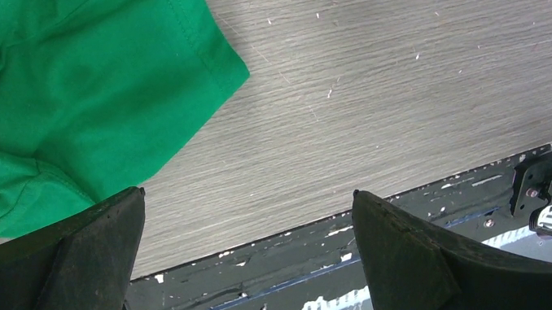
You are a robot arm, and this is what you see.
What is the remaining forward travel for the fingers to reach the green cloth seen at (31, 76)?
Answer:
6 centimeters or so.
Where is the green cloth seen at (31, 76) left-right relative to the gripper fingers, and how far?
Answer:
For the green cloth seen at (31, 76): 11 centimeters to the left.
